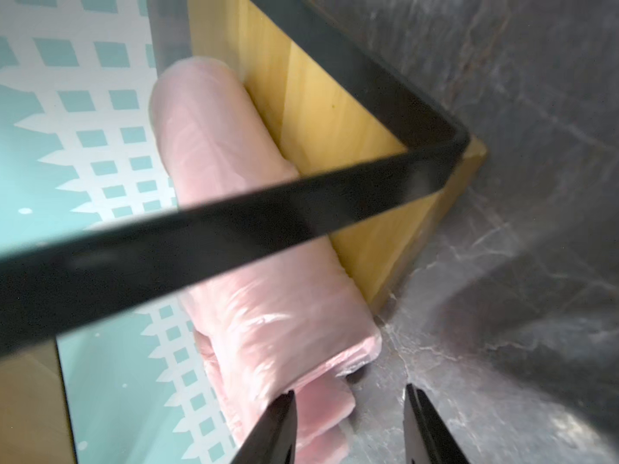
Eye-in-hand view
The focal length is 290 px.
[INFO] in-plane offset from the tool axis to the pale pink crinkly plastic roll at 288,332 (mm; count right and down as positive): [-19, -24]
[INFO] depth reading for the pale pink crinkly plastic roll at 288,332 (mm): 93
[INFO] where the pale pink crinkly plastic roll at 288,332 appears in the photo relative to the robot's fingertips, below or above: above
